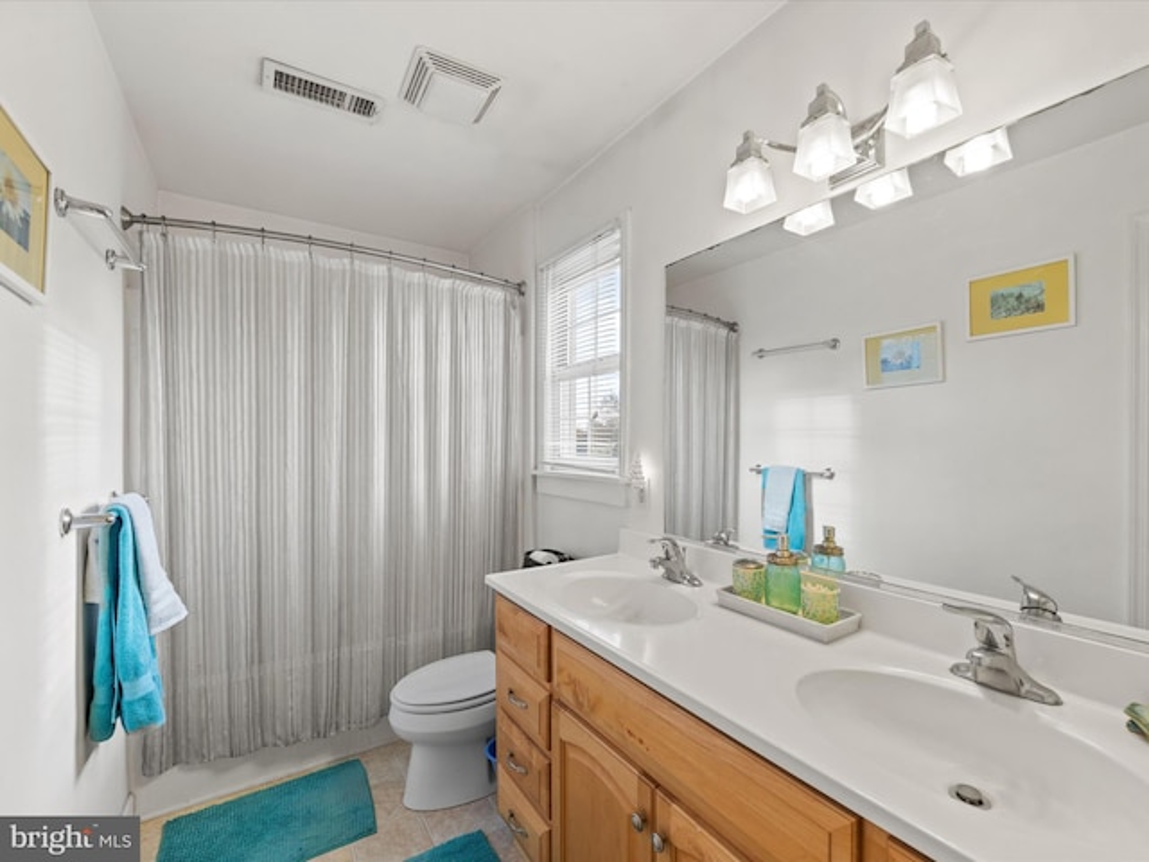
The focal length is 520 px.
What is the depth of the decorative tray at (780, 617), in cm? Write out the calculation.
Opposite edges: (717, 599), (860, 628)
True size ≈ 31.9 cm
Size in pixels = √((860 - 717)² + (628 - 599)²) = 146 px
Depth = focal length · true size / size in pixels = 520 · 31.9 / 146 = 113.6 cm
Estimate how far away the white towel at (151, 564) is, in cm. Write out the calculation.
Opposite edges: (129, 492), (169, 629)
True size ≈ 39.2 cm
Size in pixels = √((169 - 129)² + (629 - 492)²) = 143 px
Depth = focal length · true size / size in pixels = 520 · 39.2 / 143 = 142.5 cm
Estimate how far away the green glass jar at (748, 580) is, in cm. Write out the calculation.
Opposite edges: (749, 558), (749, 600)
True size ≈ 10.4 cm
Size in pixels = 600 - 558 = 42 px
Depth = focal length · true size / size in pixels = 520 · 10.4 / 42 = 128.8 cm
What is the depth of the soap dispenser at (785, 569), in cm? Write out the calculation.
Opposite edges: (783, 533), (783, 611)
True size ≈ 18.3 cm
Size in pixels = 611 - 533 = 78 px
Depth = focal length · true size / size in pixels = 520 · 18.3 / 78 = 122.0 cm
